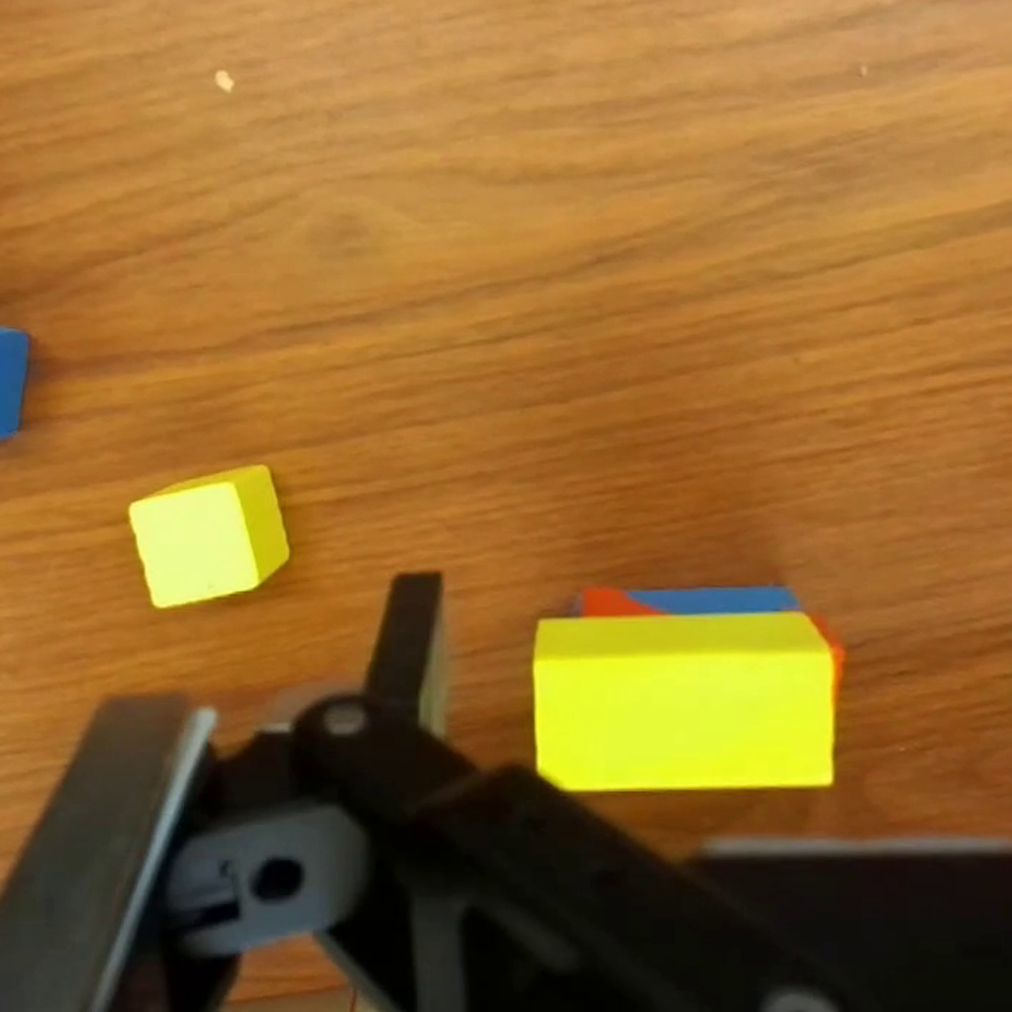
Quick one: is the yellow block at pixel (678, 695) under 9 cm wide? Write 1 for yes and 0 for no.
1
How much length does the yellow block at pixel (678, 695) have? Tell me briefly.
About 6.1 cm, I think.
How far back from the lens is the yellow block at pixel (678, 695)? Tell me briefly.
Its depth is about 22.0 cm.
